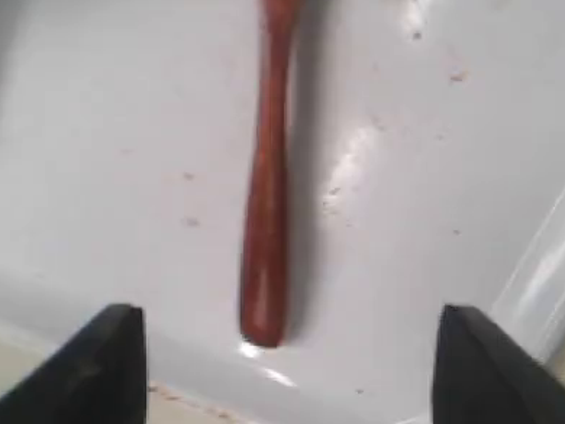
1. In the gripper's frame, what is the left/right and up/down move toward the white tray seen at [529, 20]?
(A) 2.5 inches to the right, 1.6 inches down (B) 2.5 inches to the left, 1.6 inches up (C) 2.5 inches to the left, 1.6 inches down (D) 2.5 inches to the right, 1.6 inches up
(D) 2.5 inches to the right, 1.6 inches up
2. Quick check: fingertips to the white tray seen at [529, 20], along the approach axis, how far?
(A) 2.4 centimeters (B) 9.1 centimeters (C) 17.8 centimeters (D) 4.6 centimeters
(B) 9.1 centimeters
